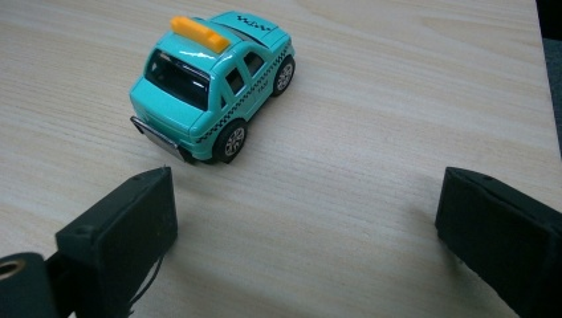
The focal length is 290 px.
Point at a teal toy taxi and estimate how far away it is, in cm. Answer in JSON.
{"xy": [222, 62], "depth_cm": 9.0}
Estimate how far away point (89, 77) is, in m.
0.133
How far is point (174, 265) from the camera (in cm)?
9.4
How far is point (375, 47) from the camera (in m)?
0.140
